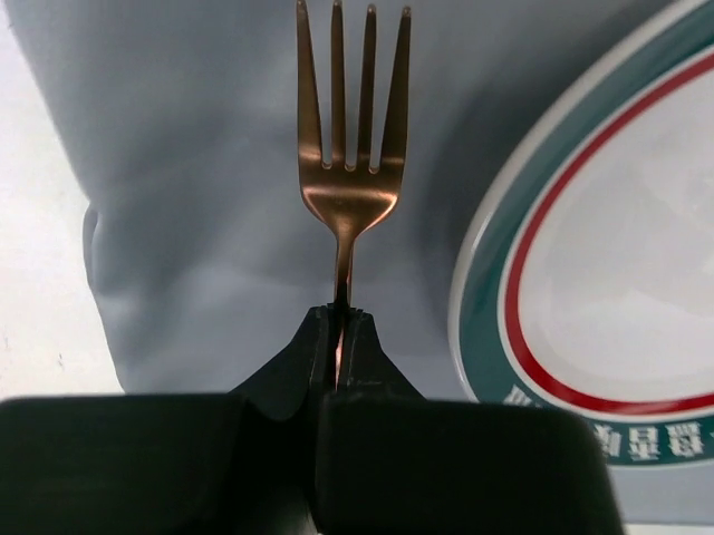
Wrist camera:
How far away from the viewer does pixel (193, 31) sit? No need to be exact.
111 mm
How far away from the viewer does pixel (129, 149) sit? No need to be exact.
131 mm
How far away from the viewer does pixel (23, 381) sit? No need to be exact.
192 mm
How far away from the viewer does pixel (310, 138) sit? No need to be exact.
116 mm
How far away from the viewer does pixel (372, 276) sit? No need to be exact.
159 mm
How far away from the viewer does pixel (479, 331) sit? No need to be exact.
156 mm
